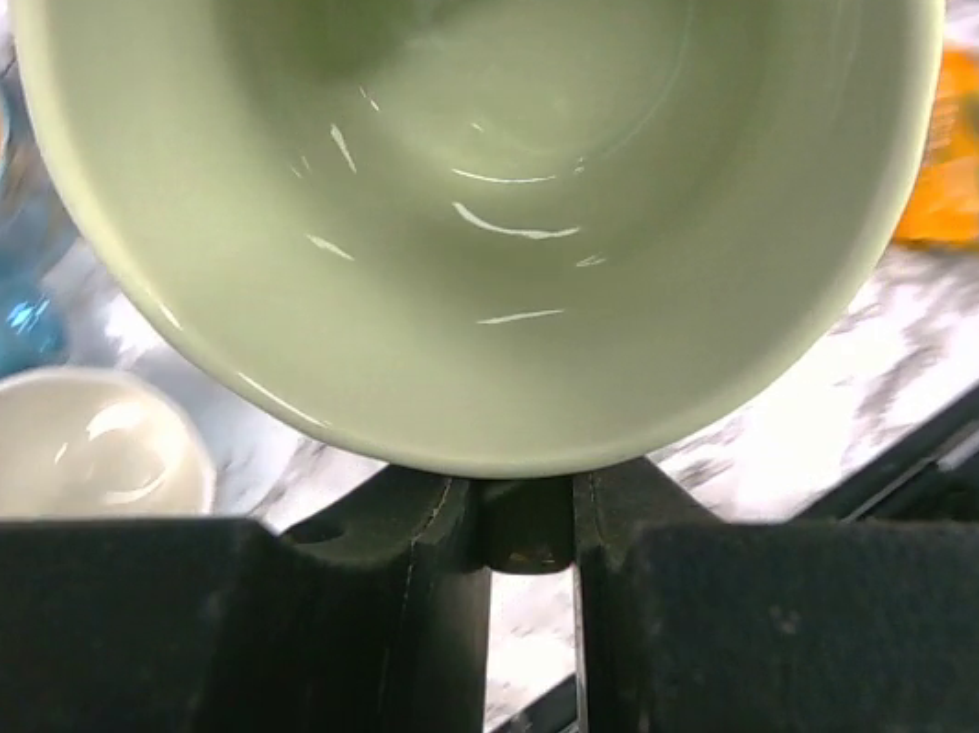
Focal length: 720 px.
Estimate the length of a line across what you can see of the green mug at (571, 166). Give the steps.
Actual span ≈ 9.1 cm
Edge pixels: (50, 166), (915, 166)
Span in the image = 915 - 50 = 865 px
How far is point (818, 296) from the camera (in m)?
0.082
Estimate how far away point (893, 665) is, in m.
0.030
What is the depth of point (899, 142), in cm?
7.6
